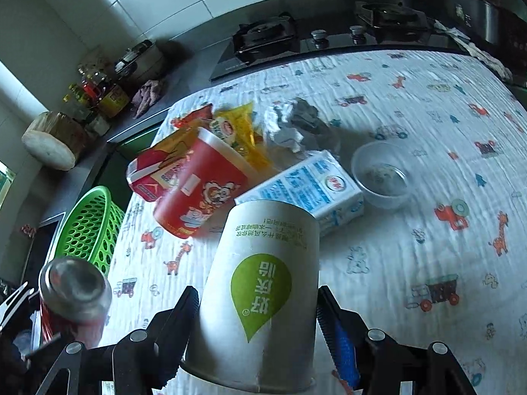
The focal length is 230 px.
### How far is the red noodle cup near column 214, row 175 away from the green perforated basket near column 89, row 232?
0.524 meters

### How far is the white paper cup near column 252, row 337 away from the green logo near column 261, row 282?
0.022 meters

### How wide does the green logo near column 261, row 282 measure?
0.027 meters

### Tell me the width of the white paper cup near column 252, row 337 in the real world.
0.050 meters

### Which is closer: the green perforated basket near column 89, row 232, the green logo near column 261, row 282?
The green logo

